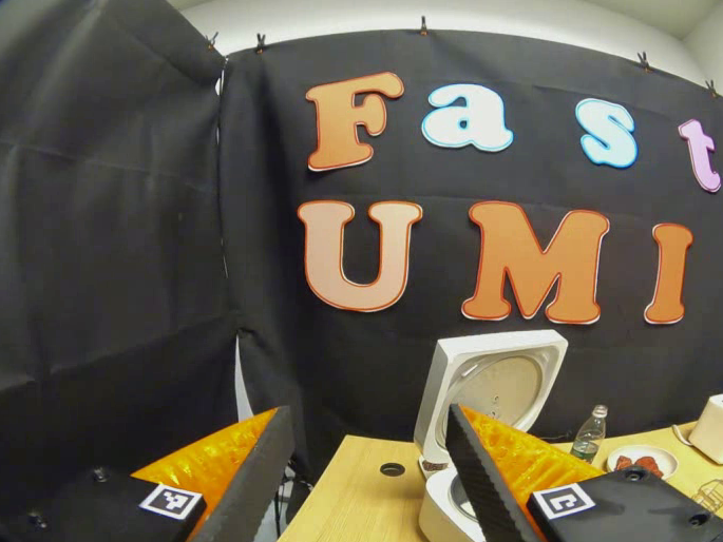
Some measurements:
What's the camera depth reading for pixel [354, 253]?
Roughly 32.3 inches.
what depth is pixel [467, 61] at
Close to 28.8 inches.
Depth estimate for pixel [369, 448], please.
Depth: 29.0 inches.
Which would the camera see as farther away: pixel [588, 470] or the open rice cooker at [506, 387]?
The open rice cooker at [506, 387] is the farther one.
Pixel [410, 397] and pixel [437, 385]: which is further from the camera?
Pixel [410, 397] lies farther out.
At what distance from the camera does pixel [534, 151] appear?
Close to 27.1 inches.
